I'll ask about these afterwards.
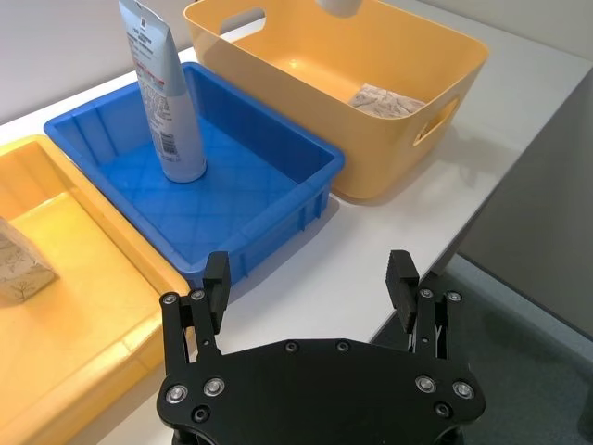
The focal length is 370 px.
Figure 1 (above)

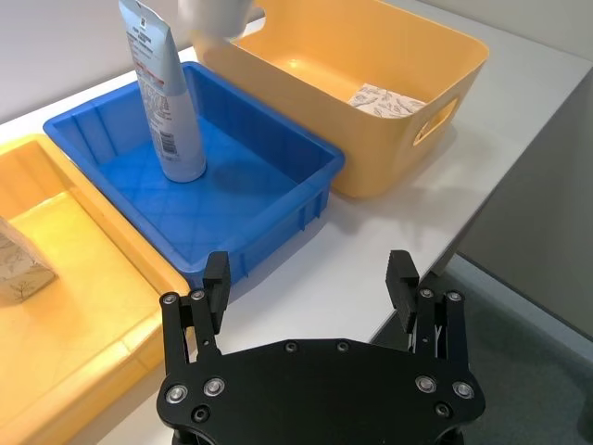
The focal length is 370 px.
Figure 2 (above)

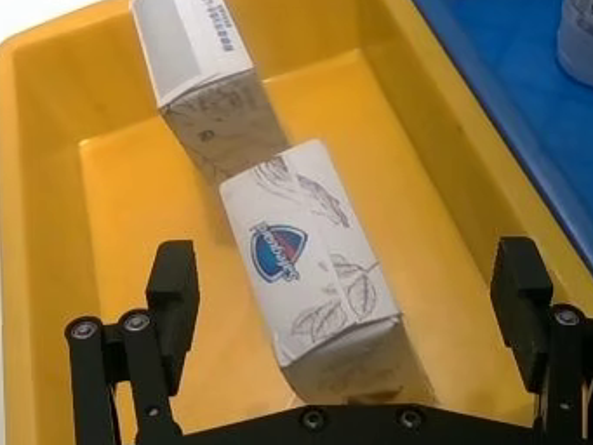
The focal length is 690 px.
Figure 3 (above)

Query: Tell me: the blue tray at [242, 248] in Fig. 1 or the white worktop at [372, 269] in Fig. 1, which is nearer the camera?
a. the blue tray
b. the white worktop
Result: a.
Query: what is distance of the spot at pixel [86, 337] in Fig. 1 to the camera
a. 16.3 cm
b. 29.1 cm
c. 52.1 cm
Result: b.
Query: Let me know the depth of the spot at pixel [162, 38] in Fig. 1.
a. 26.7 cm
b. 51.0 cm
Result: a.
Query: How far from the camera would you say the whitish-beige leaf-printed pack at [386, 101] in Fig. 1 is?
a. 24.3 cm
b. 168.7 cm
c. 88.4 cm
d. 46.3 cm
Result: d.
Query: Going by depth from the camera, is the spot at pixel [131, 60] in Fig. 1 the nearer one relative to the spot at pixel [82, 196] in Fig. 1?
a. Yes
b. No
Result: b.
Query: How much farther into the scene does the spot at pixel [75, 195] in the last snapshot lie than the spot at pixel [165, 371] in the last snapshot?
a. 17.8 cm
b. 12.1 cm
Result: a.
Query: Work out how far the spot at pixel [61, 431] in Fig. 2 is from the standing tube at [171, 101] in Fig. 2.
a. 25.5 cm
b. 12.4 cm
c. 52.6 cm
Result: a.
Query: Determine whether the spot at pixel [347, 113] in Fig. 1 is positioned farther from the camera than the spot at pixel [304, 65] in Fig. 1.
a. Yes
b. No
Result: b.
